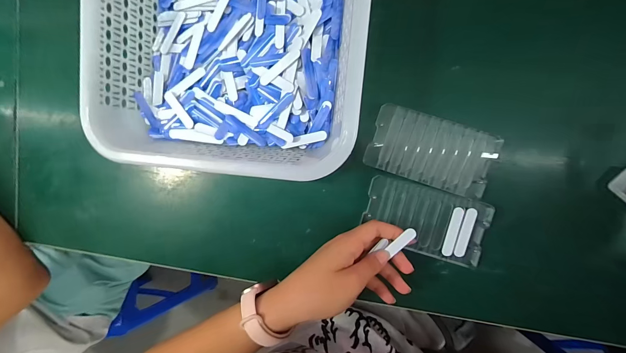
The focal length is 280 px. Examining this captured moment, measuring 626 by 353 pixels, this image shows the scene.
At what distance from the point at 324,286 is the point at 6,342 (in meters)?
0.663

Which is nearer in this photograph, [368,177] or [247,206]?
[368,177]

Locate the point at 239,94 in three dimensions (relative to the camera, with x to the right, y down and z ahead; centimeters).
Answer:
(-8.3, -9.2, 32.2)

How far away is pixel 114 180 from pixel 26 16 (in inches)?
9.65

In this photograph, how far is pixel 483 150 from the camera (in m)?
0.285

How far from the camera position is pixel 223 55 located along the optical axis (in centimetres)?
31.5

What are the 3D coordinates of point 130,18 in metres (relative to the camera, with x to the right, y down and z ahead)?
(-0.193, -0.167, 0.301)

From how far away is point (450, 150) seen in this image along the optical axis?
0.935ft

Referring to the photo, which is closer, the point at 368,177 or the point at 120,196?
the point at 368,177

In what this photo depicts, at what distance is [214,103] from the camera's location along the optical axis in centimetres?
31.4

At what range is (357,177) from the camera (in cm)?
31.2

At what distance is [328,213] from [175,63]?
24.2 cm

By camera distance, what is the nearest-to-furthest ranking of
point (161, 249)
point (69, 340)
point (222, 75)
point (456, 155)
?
point (456, 155), point (222, 75), point (161, 249), point (69, 340)

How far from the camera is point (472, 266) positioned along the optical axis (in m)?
0.295

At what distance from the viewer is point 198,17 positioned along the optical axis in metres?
0.317

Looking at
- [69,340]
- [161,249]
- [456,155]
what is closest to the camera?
[456,155]

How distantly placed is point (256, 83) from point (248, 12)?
0.076 metres

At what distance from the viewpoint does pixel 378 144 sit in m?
0.300

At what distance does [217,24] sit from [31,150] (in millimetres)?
314

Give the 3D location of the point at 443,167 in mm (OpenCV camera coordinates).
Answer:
(133, -9, 290)

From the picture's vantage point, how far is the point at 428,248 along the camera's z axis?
0.299 meters

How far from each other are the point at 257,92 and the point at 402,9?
175 millimetres
